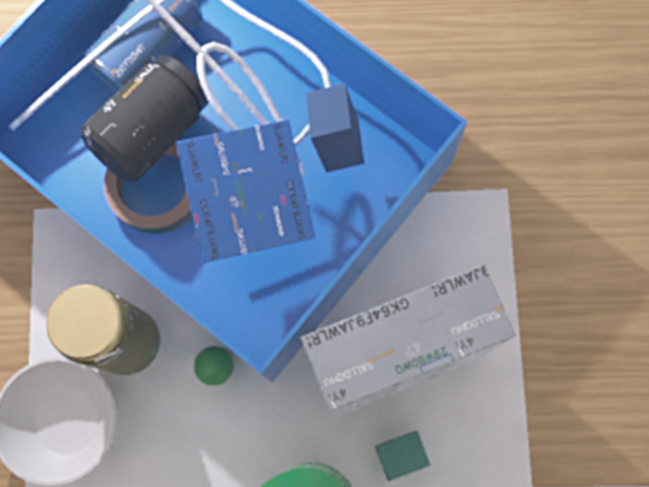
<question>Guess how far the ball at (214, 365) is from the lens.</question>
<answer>83.8 cm</answer>
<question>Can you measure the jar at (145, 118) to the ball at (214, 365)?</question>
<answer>24.8 cm</answer>
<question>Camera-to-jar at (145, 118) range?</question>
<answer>83.3 cm</answer>
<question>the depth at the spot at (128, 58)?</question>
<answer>88.6 cm</answer>
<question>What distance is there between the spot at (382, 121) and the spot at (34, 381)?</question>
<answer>44.8 cm</answer>
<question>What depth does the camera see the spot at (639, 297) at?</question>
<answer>88.1 cm</answer>
